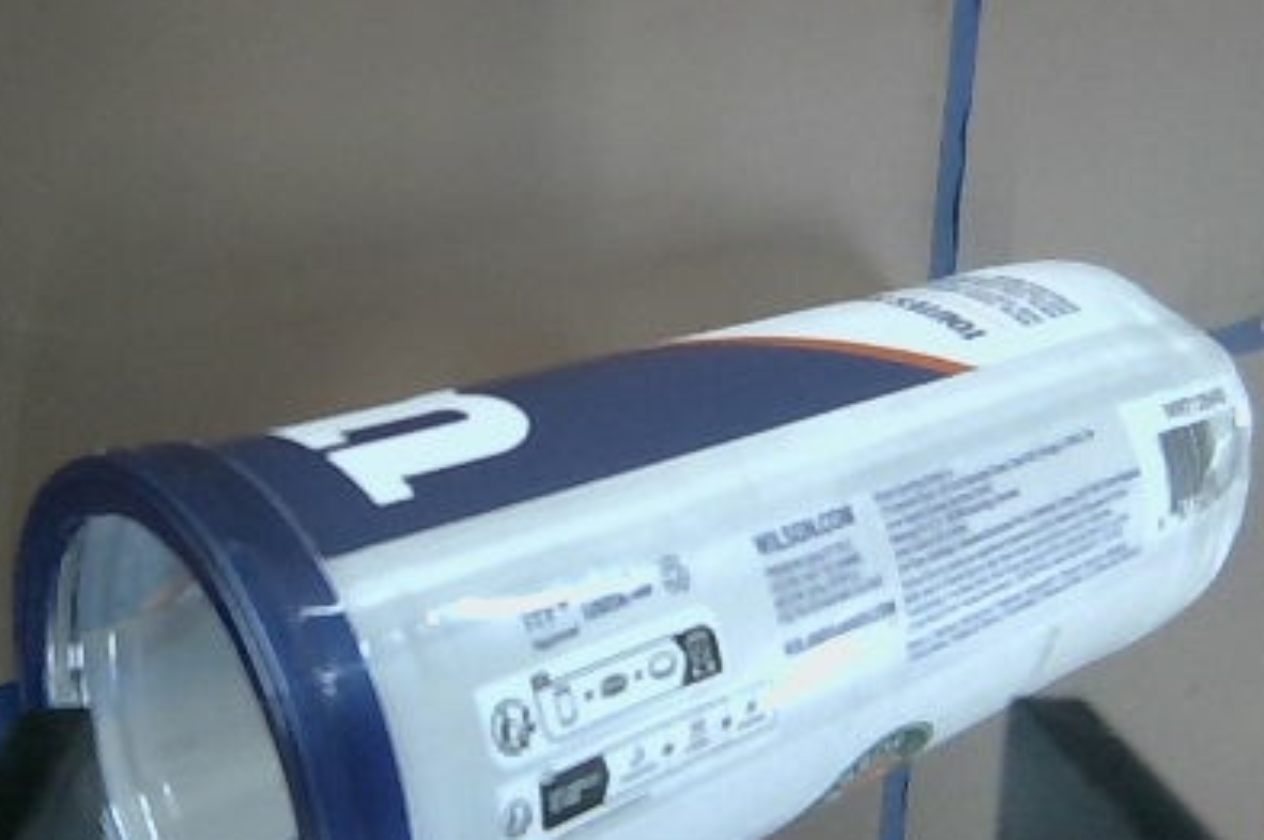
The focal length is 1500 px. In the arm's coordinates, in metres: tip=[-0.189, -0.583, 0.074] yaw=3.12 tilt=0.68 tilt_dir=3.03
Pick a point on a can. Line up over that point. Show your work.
Can: pixel (736, 633)
Where the gripper would land: (523, 715)
Error right in the picture ≈ 0.035 m
Error up in the picture ≈ -0.001 m
Picture right, in the arm's axes = (cos(yaw), sin(yaw)) = (cos(3.12), sin(3.12)) = (-1.000, 0.022)
Picture up, in the arm's axes = (-sin(yaw), cos(yaw)) = (-0.022, -1.000)
Move = error right × picture right + error up × picture up = 0.035 × (-1.000, 0.022) + (-0.001) × (-0.022, -1.000) = (-0.035, 0.002) m
Goal = tip + move = (-0.189, -0.583) + (-0.035, 0.002) = (-0.224, -0.581) m
Length of the move = √((-0.035)² + 0.002²) = 0.035 m
Lined up to begin with (within 0.02 m)? 0.035 ≥ 0.02, so no
